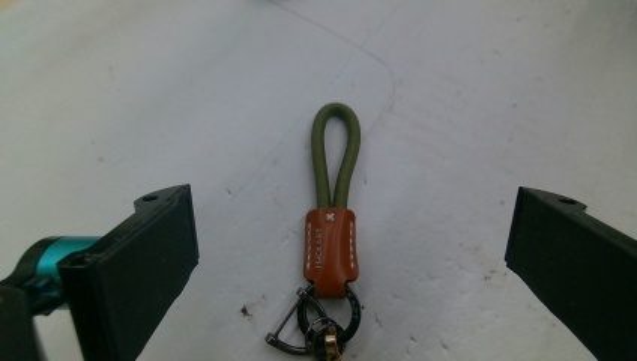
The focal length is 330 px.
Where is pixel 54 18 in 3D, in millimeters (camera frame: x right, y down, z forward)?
(-171, -105, 210)

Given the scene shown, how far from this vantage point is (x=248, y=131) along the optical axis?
0.601 ft

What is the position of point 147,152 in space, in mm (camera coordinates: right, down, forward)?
(-92, -15, 174)

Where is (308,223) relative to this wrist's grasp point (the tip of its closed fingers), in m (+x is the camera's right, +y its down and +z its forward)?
(-0.014, 0.013, 0.040)

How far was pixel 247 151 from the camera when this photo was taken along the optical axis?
17.8 cm

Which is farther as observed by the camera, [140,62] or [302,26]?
[302,26]

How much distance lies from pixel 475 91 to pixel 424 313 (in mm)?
141

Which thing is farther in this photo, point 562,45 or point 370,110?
point 562,45

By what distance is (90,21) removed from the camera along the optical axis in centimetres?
21.1

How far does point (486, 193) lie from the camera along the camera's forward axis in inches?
6.92

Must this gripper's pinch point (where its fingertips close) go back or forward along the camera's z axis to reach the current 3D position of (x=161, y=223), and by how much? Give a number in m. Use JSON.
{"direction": "back", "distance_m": 0.040}

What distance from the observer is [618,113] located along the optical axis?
8.08 inches

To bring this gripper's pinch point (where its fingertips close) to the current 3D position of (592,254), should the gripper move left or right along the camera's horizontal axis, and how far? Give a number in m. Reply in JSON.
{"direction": "right", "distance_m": 0.049}

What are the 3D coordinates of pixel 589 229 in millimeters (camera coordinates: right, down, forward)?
(58, 11, 70)

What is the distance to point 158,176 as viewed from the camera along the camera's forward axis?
0.169 metres

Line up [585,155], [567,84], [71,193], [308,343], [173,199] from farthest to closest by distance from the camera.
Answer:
[567,84], [585,155], [71,193], [308,343], [173,199]

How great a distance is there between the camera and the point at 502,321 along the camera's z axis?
0.149 m

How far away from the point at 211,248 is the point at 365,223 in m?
0.076

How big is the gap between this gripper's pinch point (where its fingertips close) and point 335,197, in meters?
0.050

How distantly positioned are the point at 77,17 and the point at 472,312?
290 mm

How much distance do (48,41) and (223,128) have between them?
0.130 m

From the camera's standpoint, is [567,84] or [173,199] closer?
[173,199]

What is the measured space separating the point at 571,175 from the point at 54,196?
0.907 ft

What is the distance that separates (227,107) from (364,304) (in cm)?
13.0

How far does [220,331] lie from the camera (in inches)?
5.52

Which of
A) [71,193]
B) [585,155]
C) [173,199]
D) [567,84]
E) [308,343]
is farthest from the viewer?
[567,84]

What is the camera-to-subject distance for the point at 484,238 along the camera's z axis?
165 millimetres
